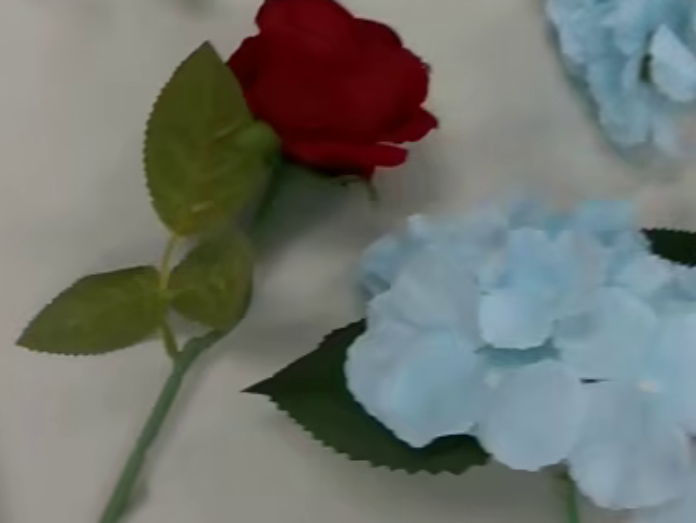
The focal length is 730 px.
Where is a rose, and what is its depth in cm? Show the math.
Pixel: (332, 87)
Edge pixels: (248, 39), (418, 139)
Apparent size = sqrt((418 - 248)^2 + (139 - 39)^2) = 197 px
Actual size: about 7.1 cm
Distance = focal length * actual size / apparent size = 730 * 7.1 / 197 = 26.3 cm
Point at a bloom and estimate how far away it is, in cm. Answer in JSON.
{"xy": [649, 387], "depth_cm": 22.4}
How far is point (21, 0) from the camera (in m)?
0.301
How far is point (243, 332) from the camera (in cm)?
29.0
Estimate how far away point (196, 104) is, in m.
0.240
